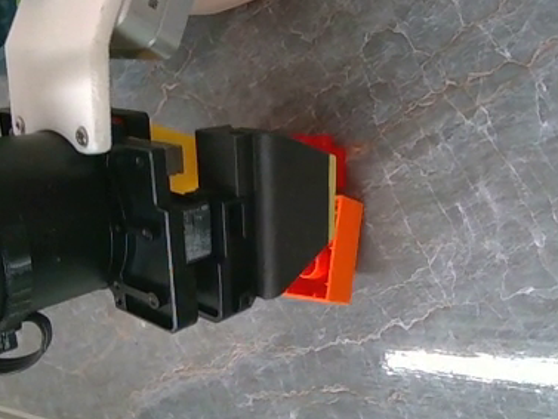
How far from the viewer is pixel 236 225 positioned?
0.628ft

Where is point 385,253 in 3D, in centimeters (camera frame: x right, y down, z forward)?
(5.0, 2.1, 26.9)

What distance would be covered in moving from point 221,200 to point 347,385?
0.155 m

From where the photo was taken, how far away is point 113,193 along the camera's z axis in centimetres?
18.4

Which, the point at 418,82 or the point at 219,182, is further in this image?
the point at 418,82

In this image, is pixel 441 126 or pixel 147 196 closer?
pixel 147 196

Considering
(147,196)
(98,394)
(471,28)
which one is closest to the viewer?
(147,196)

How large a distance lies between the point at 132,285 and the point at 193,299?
22 millimetres

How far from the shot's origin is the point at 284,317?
316mm

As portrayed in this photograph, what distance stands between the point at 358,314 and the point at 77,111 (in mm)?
167

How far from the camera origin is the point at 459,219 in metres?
0.243

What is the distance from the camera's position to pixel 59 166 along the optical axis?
17.5 cm

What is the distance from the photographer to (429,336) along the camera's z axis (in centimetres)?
26.1

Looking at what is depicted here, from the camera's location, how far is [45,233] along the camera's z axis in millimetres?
168

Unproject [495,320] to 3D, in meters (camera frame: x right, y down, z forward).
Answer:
(0.093, 0.048, 0.240)

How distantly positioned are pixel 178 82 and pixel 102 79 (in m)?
0.171

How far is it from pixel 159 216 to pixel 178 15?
0.196 ft

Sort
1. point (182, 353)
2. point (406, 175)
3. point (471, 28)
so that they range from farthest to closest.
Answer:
point (182, 353), point (406, 175), point (471, 28)

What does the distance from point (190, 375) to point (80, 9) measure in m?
0.263

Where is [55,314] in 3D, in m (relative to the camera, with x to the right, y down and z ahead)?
(-0.175, 0.084, 0.468)

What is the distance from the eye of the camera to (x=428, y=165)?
24.9 cm

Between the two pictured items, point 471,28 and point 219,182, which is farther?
point 471,28

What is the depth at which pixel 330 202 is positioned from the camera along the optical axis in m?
0.222
